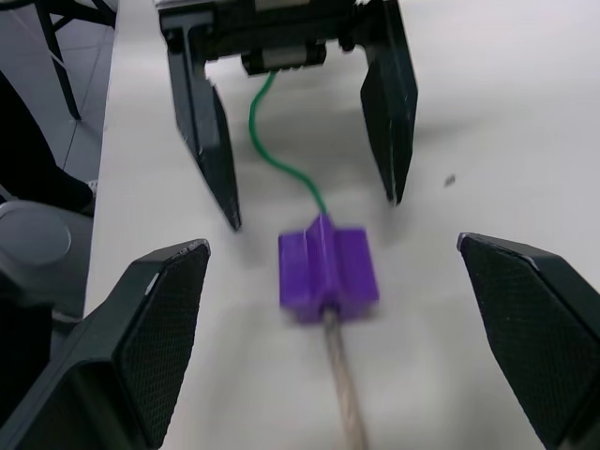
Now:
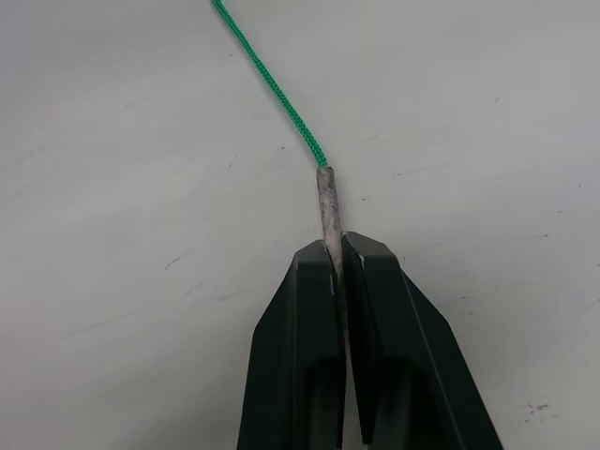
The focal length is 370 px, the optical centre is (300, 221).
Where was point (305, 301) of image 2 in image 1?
on the gripper
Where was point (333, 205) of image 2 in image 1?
moved
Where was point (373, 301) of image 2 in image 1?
on the gripper
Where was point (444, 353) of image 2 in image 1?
on the gripper
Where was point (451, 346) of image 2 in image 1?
on the gripper
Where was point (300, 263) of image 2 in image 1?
on the gripper
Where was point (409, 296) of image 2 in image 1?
on the gripper
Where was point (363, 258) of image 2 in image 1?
on the gripper
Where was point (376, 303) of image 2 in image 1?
on the gripper
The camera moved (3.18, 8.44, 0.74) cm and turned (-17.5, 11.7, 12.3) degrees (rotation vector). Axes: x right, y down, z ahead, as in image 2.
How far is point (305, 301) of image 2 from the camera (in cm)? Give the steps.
Match in image 1: it moves with the camera, so can't triangulate
Estimated depth ≈ 6.7 cm
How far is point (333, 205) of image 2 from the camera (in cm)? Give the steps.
Match in image 1: it moved, so can't triangulate
Estimated depth ≈ 10.3 cm
